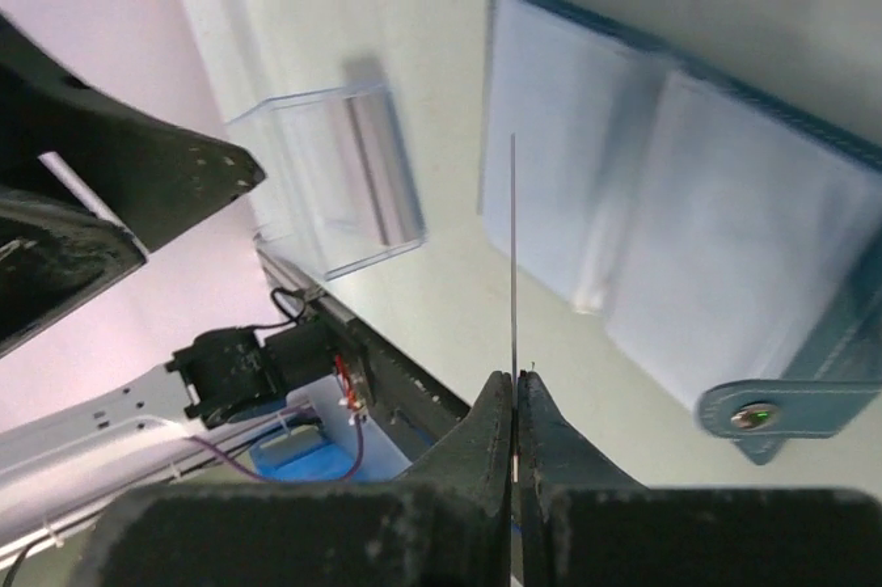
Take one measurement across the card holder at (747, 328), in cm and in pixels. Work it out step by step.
True size ≈ 9.3 cm
Edges: (620, 348), (745, 84)
Size in the image = √((745 - 620)² + (348 - 84)²) = 292 px
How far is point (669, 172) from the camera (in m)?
0.16
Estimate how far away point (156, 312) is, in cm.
77.5
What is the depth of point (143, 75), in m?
0.67
